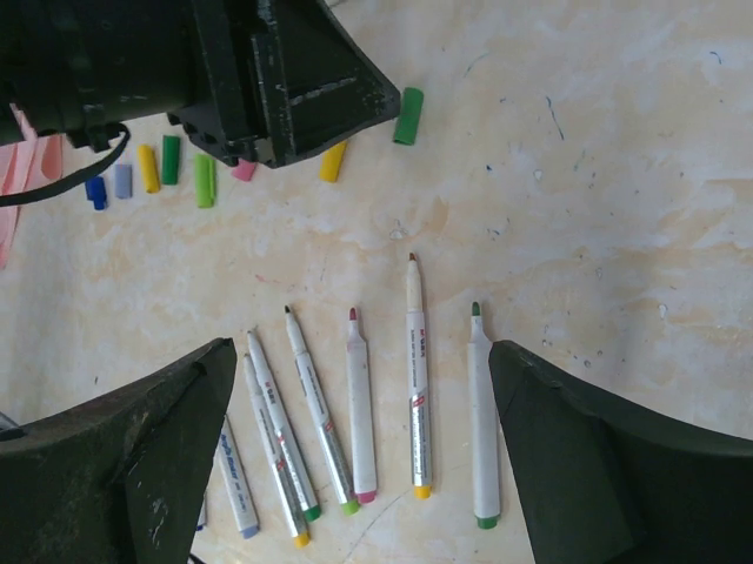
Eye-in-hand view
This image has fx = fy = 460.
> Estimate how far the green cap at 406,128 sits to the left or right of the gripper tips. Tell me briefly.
Probably 0.8 inches right.
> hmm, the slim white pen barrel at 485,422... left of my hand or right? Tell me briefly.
Right, judging by the image.
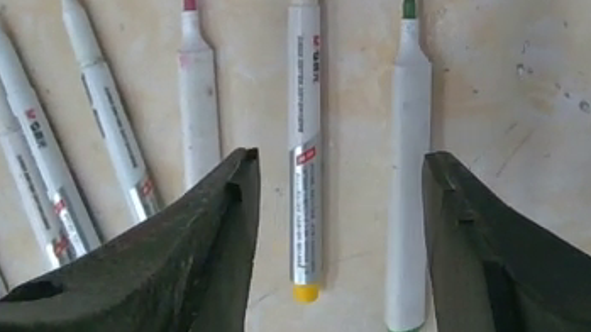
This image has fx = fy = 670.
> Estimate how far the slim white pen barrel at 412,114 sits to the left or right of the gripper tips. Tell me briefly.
Probably 0.8 inches right.
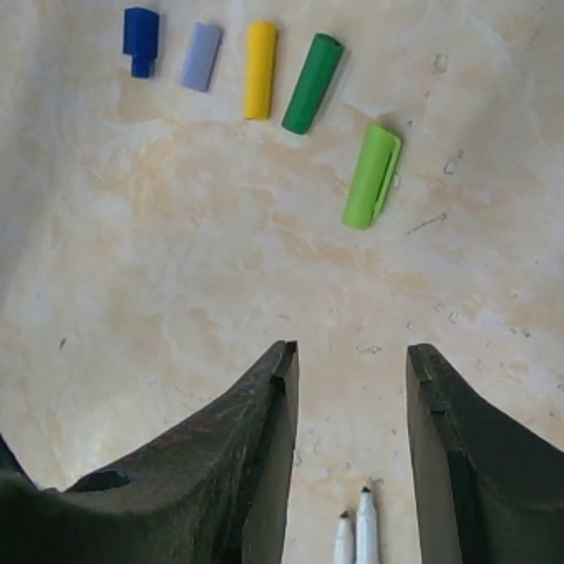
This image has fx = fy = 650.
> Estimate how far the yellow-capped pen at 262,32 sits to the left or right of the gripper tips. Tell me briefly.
Probably 1.7 inches left.
